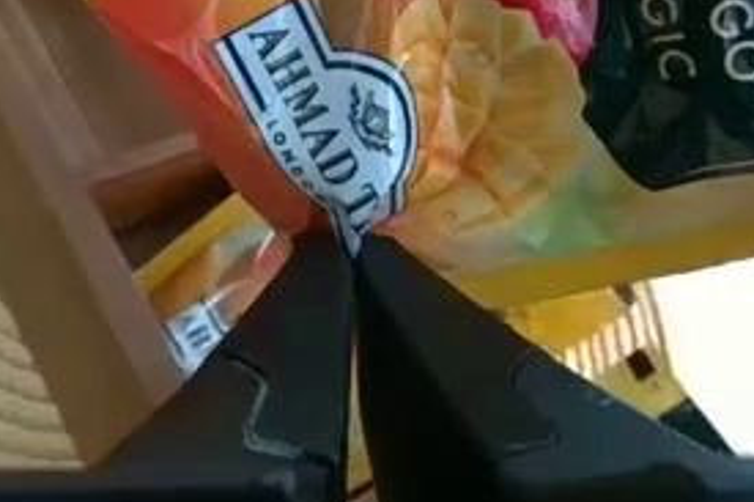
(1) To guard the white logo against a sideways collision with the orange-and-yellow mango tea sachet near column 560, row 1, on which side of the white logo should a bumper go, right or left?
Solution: right
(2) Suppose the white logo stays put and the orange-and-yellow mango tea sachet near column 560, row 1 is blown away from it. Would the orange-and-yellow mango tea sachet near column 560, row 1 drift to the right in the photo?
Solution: yes
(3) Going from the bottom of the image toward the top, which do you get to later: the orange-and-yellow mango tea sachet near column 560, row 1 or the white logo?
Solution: the orange-and-yellow mango tea sachet
